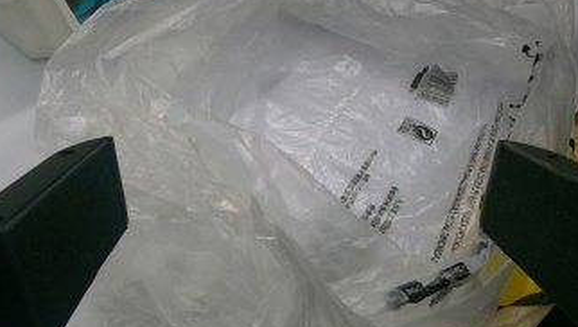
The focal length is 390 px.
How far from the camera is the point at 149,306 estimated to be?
162 millimetres

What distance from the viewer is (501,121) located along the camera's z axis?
251 millimetres

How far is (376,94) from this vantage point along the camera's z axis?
26.5 centimetres

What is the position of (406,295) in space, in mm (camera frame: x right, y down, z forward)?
(41, 46, 137)

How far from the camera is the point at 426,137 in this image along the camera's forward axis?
241mm

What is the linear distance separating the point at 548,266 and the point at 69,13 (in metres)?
0.279

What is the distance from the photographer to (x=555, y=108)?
0.187 m

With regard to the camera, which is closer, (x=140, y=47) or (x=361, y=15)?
(x=140, y=47)

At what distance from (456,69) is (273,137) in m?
0.145

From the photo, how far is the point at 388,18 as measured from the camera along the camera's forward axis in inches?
11.16

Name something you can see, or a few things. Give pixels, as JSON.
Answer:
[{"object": "crumpled clear plastic bag", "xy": [300, 155]}]

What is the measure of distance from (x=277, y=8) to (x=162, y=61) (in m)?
0.108

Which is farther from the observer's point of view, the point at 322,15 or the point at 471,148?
the point at 322,15

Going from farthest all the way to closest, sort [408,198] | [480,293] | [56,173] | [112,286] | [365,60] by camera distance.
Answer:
[365,60], [408,198], [112,286], [480,293], [56,173]

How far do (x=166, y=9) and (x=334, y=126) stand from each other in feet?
0.409

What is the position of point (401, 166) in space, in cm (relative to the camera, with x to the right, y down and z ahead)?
(6.4, 0.2, 22.5)

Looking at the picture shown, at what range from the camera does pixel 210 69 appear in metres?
0.262

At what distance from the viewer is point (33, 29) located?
25.2cm
